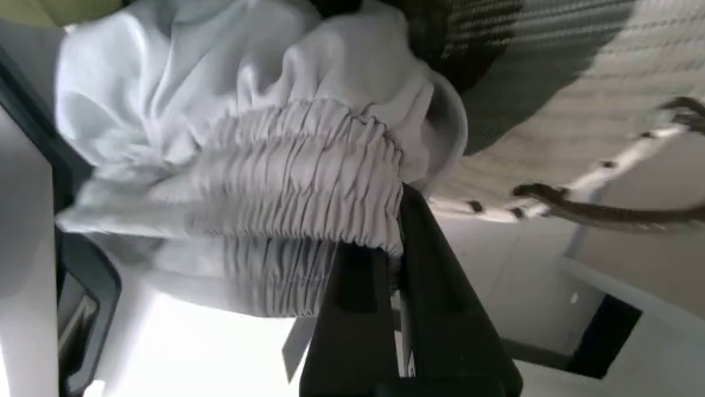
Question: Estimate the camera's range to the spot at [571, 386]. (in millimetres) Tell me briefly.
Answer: It's roughly 887 mm from the lens.

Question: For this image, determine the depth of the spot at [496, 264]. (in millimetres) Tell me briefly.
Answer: Approximately 840 mm.

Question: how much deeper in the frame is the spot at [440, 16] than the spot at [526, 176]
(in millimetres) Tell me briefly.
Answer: 305 mm more distance.

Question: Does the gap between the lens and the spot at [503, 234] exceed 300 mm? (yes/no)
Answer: yes

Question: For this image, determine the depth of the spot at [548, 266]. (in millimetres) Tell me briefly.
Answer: That's 891 mm.

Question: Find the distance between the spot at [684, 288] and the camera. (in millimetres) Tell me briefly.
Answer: The camera is 677 mm from the spot at [684, 288].

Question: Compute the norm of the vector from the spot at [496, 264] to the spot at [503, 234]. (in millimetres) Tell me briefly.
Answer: Estimated: 70 mm.

